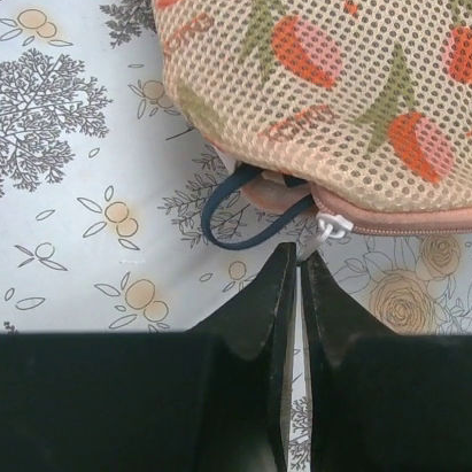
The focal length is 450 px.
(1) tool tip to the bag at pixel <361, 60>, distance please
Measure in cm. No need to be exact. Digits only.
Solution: 7
